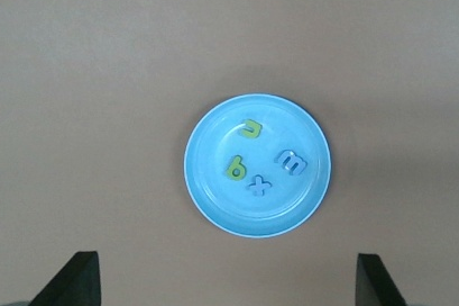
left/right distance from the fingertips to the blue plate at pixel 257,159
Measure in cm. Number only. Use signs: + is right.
+1.3
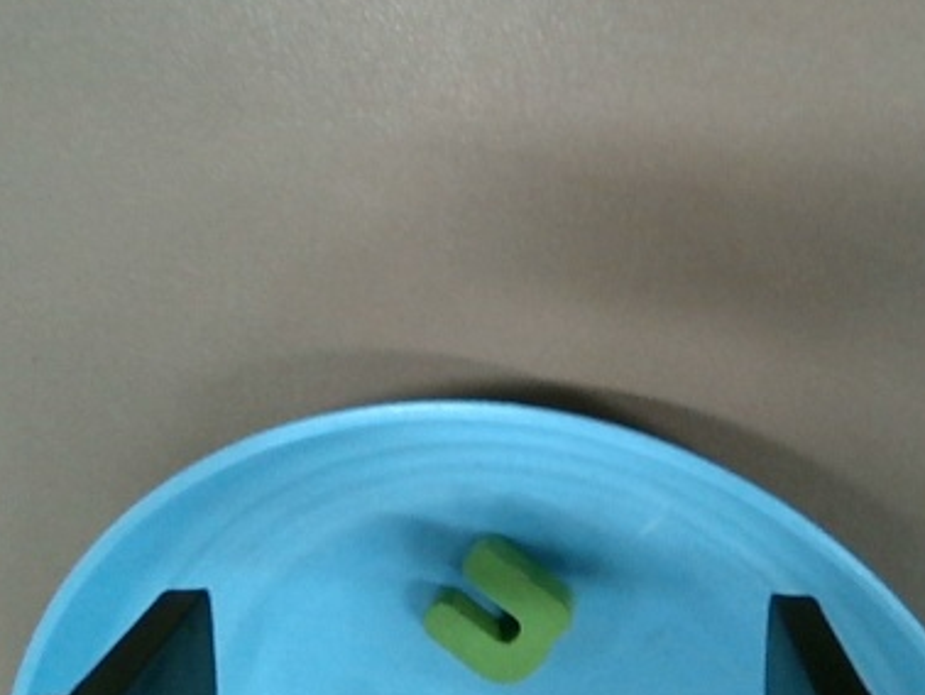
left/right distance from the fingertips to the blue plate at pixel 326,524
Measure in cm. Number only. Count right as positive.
-3.4
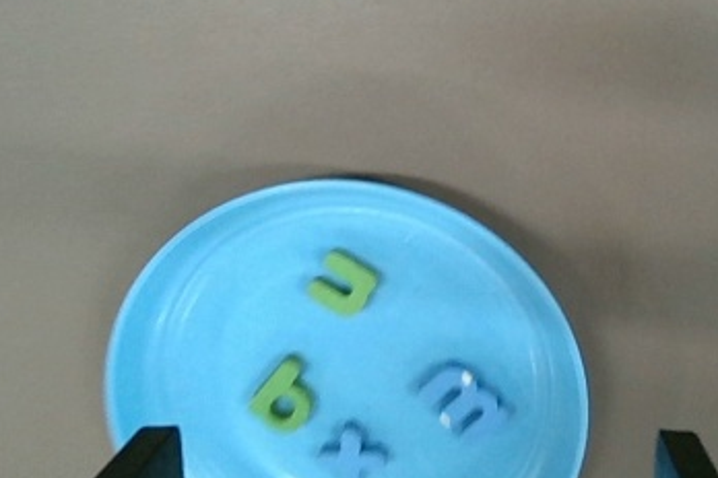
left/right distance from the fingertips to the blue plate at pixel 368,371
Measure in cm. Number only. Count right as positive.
-3.3
